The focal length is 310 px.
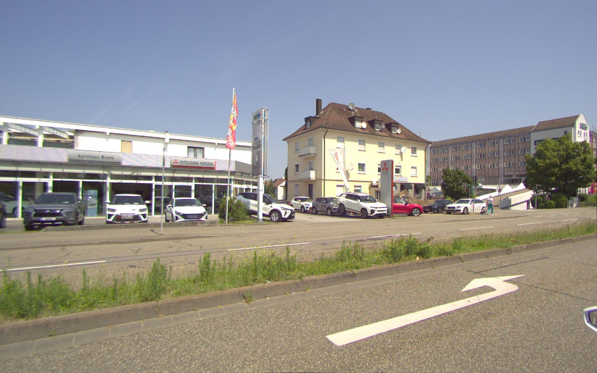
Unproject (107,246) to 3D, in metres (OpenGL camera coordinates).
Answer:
(-5.91, -1.69, -9.35)

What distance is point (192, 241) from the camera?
10309mm

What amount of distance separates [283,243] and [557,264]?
261 inches

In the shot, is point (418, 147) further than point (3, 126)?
Yes

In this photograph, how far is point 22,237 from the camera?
10.2 m

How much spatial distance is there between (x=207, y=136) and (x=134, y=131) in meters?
6.11

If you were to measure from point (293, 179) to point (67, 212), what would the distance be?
98.0 feet

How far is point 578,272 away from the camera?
5.71 meters

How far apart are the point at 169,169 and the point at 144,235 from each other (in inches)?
509

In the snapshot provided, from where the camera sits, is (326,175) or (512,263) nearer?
(512,263)

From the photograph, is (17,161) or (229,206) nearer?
(229,206)

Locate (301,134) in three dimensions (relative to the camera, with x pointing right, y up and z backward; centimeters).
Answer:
(6, 685, -4029)

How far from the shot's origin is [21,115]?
22428mm

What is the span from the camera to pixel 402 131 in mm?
44389

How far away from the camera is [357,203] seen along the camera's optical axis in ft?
76.5

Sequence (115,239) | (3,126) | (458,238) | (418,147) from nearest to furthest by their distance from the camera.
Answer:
(458,238), (115,239), (3,126), (418,147)

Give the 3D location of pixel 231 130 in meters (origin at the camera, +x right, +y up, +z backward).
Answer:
(-3.65, 2.95, -16.03)

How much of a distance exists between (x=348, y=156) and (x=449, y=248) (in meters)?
32.0

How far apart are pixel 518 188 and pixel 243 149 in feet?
203

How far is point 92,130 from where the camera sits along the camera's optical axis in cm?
2487

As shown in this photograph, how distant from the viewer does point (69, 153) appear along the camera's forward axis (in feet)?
65.2

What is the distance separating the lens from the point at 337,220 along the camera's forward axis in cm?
1813

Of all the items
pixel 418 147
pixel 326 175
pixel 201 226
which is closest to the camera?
pixel 201 226
